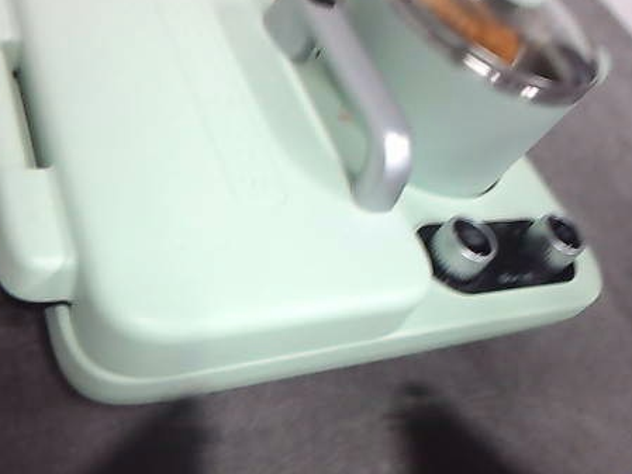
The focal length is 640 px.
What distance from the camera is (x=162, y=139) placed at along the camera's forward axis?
0.928 feet

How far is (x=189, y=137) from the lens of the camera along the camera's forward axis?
0.29 metres

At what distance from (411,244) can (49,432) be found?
0.18 metres

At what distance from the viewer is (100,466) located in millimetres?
274

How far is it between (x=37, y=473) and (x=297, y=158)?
18.0cm

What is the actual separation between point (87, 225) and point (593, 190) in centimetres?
52.7

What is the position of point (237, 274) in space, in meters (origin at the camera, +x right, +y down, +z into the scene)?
(-0.032, 0.015, 0.254)

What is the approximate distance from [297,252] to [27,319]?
0.14 metres

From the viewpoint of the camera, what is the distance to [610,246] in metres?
0.58

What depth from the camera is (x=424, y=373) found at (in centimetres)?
38.8

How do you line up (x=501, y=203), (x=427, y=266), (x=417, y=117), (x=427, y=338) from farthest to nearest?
(x=501, y=203) → (x=417, y=117) → (x=427, y=338) → (x=427, y=266)

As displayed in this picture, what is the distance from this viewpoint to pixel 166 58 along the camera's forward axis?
32.0 centimetres

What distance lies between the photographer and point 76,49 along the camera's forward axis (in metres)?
0.30

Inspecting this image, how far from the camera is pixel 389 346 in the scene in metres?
0.32

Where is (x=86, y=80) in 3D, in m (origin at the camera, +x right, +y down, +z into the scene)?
(-0.102, -0.070, 0.286)

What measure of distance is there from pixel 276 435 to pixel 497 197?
0.737 ft

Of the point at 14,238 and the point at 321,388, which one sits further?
the point at 321,388

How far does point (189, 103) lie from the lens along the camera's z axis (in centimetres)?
30.6

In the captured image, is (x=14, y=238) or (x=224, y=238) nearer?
(x=14, y=238)

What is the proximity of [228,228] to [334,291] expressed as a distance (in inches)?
2.05

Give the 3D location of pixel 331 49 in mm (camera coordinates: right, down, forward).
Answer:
(8, -94, 324)

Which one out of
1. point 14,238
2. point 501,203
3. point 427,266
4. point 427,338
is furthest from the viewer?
point 501,203

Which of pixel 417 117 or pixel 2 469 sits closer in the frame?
pixel 2 469
